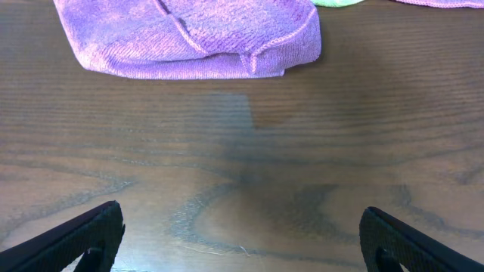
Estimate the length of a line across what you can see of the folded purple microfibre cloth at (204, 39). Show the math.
Actual span ~ 22.1 cm
Endpoints: (67, 39), (321, 39)
Apparent span = 321 - 67 = 254 px
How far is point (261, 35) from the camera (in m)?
0.19
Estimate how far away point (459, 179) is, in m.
0.19
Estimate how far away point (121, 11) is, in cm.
23.6
